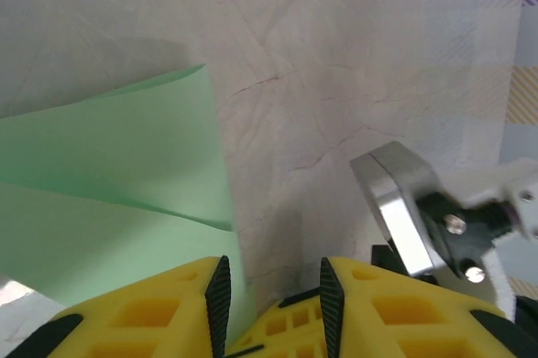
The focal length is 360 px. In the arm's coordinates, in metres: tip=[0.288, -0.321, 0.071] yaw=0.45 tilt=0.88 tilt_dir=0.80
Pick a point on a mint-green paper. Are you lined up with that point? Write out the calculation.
Mint-green paper: at (106, 192)
Where the gripper would land if it went straight down: (165, 223)
Gap right in the picture ≈ -0.020 m
Gap up in the picture ≈ 0.016 m
Picture right, in the arm's axes = (cos(yaw), sin(yaw)) = (cos(0.45), sin(0.45)) = (0.900, 0.435)
Picture up, in the arm's axes = (-sin(yaw), cos(yaw)) = (-0.435, 0.900)
Move = gap right × picture right + gap up × picture up = -0.020 × (0.900, 0.435) + 0.016 × (-0.435, 0.900) = (-0.025, 0.006) m
Goal = tip + move = (0.288, -0.321) + (-0.025, 0.006) = (0.263, -0.315) m
Distance to move = √((-0.025)² + 0.006²) = 0.026 m
Lined up (within 0.02 m)? 0.026 ≥ 0.02, so no
